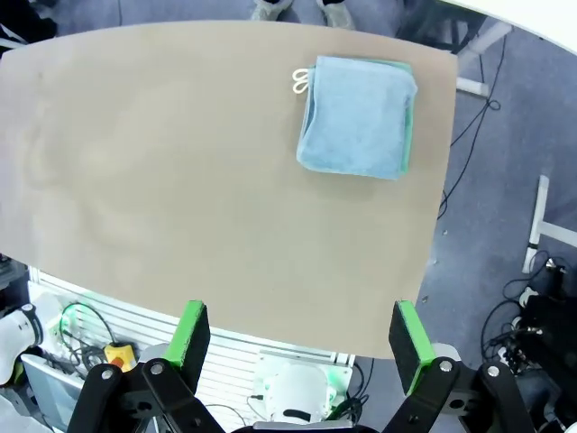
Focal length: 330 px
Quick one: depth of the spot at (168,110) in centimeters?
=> 57
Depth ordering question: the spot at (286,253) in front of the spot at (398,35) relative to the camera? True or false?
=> True
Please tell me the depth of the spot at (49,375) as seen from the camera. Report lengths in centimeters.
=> 83
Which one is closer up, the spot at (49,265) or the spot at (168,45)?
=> spot at (168,45)
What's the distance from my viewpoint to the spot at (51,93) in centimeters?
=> 59
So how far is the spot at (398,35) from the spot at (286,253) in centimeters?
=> 125
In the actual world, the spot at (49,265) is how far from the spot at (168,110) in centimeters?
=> 51
